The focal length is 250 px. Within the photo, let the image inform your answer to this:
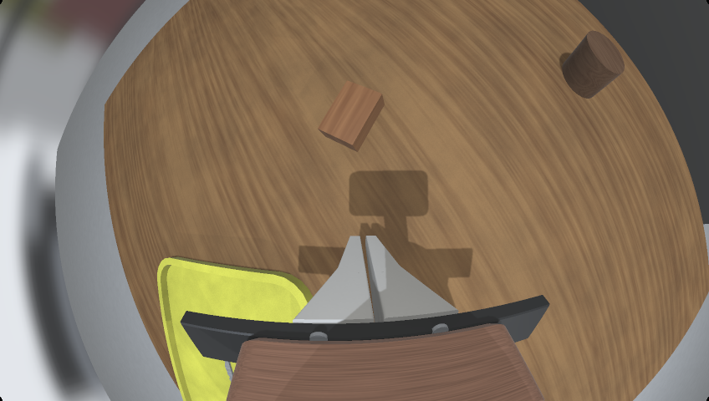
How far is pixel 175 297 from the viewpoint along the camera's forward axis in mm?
213

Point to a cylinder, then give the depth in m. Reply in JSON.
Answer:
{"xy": [592, 66], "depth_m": 0.113}

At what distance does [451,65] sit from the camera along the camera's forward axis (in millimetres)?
176

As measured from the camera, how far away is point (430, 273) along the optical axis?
0.167 m

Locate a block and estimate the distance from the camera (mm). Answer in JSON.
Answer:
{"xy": [352, 115], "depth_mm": 171}

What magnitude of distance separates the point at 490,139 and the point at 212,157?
0.245 meters

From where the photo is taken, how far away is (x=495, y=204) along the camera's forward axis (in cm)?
16.1

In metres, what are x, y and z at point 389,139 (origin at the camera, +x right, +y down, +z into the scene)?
(0.026, -0.046, 0.182)

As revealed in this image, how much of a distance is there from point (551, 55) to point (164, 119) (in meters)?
0.436

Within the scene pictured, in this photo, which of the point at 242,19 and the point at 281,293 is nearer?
the point at 281,293

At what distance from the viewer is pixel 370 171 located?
18.3 centimetres

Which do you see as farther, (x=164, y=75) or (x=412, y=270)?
(x=164, y=75)

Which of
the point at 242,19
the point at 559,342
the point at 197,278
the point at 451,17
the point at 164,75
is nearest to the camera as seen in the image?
the point at 559,342

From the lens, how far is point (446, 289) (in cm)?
16.3

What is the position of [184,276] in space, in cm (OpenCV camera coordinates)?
(-17.6, 7.8, 21.1)

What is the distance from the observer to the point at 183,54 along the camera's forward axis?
254 mm

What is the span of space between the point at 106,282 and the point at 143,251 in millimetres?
2334

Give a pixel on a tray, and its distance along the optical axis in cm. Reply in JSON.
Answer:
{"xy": [221, 302], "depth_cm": 19.8}

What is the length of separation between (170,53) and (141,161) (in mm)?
170

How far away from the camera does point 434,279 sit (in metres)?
0.166
